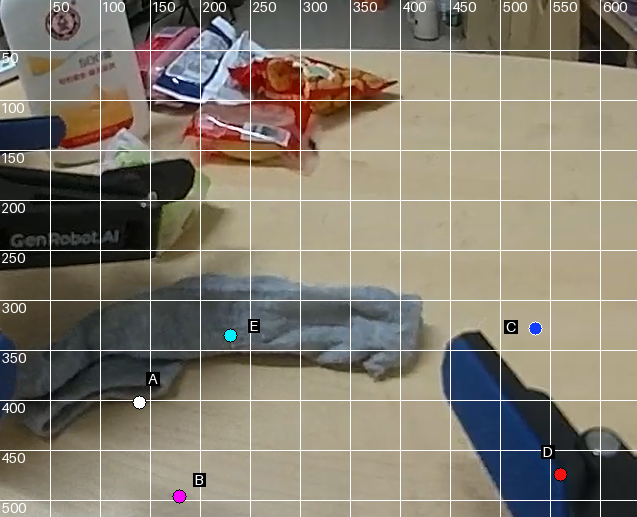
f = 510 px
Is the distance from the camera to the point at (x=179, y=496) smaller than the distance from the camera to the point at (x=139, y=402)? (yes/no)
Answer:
Yes.
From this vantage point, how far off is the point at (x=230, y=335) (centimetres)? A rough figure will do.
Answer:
19
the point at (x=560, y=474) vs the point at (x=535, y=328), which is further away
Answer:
point at (x=535, y=328)
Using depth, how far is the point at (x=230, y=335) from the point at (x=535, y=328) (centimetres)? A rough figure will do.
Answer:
13
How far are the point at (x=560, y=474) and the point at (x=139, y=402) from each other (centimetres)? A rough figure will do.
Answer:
16
